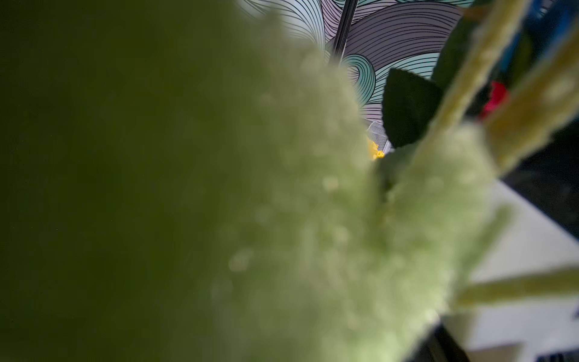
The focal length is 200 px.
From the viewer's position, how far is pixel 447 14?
0.550 meters

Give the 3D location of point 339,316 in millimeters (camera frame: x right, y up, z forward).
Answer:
(14, -32, 53)

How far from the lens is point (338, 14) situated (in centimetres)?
66.8

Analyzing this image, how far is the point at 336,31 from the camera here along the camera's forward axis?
69.6 centimetres

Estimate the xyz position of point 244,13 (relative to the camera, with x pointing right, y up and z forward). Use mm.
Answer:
(-11, 42, 53)

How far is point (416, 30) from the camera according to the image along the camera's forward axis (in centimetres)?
59.3

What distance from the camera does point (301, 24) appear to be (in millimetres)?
573

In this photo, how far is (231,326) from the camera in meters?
0.049

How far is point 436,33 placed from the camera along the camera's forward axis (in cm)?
56.8

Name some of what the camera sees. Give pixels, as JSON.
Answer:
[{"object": "blurred leaf", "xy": [282, 219]}]

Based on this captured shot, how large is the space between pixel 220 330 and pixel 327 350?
0.090 feet

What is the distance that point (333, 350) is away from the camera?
72mm
